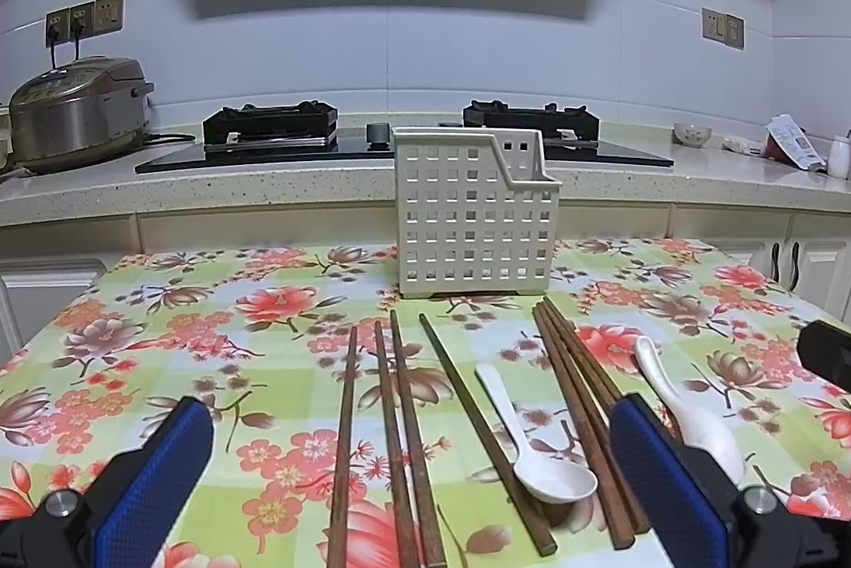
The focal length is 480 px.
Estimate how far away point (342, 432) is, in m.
0.262
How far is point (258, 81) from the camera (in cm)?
104.3
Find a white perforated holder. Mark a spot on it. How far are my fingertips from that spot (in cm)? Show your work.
Where the fingertips would meet: pixel (410, 392), depth ≈ 13.1 cm
White perforated holder: pixel (472, 214), depth ≈ 41.4 cm
Forward = object depth − fingertip depth = 41.4 − 13.1 = 28.3 cm
Right of the fingertips ≈ 5.3 cm
Down from the fingertips ≈ -8.1 cm
Total distance = √(forward² + right² + down²) = √(28.3² + 5.3² + (-8.1)²) = 29.9 cm
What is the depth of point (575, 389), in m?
0.295
